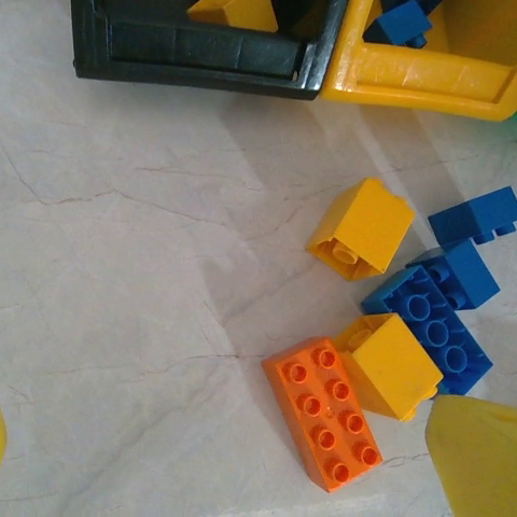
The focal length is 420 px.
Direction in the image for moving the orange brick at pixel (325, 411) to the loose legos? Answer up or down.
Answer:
up
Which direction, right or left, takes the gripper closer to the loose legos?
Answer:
right
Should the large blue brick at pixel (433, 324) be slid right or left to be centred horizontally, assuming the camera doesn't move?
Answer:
left
